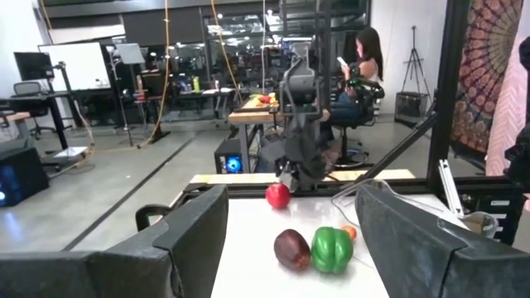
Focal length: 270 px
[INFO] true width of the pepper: 3 inches
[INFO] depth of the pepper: 19 inches
